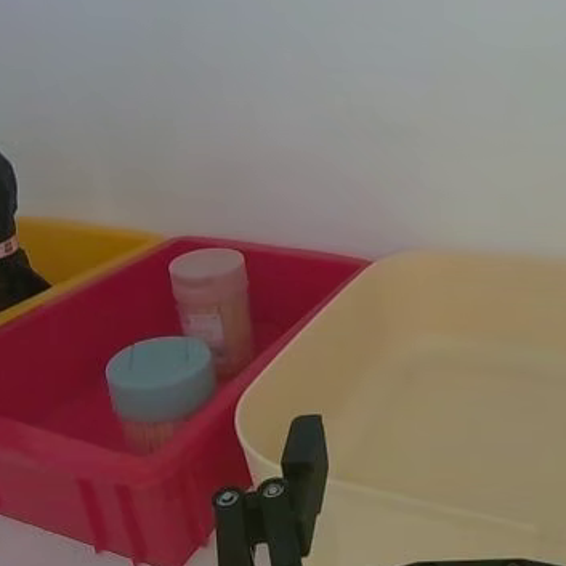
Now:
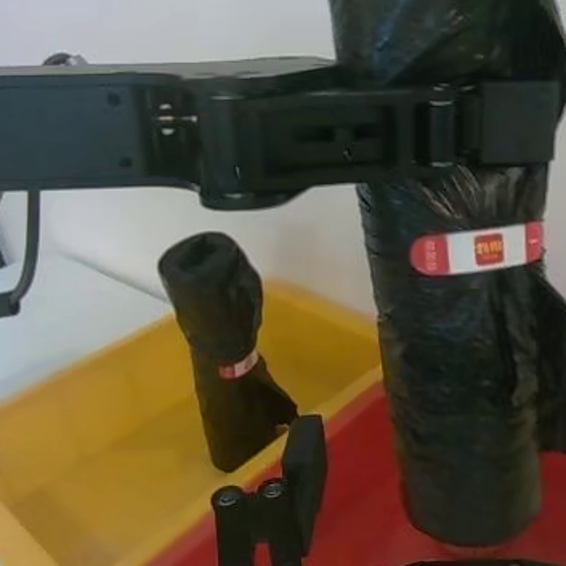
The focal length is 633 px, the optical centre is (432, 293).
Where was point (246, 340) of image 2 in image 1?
[2, 222]
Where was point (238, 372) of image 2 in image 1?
out of view
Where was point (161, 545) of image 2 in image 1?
out of view
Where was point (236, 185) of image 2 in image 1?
moved
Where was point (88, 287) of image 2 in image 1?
out of view
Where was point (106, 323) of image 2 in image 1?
out of view
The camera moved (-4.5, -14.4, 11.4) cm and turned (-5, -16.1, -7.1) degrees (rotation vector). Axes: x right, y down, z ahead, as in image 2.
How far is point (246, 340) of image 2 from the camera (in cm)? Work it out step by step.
In image 1: (2, 222)
Lens distortion: too large to triangulate
Estimated depth ≈ 36.8 cm
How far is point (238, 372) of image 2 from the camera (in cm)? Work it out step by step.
In image 1: out of view, so can't triangulate
Estimated depth ≈ 37.6 cm
